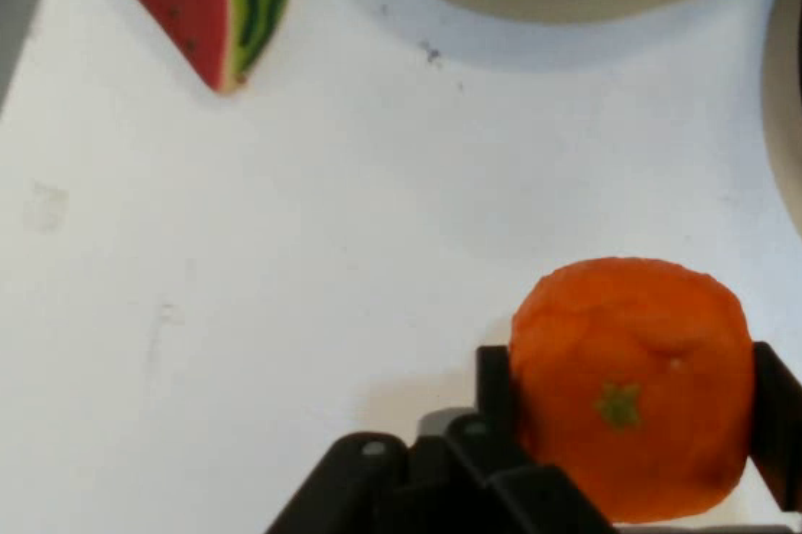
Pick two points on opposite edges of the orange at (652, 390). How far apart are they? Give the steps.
Actual span ≈ 4.3 cm
Endpoints: (518, 390), (753, 390)
Span in the image = 753 − 518 = 235 px
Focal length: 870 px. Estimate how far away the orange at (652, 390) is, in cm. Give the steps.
Distance = focal length × actual span / span in the image = 870 × 4.3 / 235 = 15.9 cm
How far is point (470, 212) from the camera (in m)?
0.343
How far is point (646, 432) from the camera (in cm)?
15.4
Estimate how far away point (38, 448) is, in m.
0.370
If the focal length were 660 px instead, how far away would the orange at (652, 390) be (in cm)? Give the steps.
Distance = focal length × actual span / span in the image = 660 × 4.3 / 235 = 12.1 cm
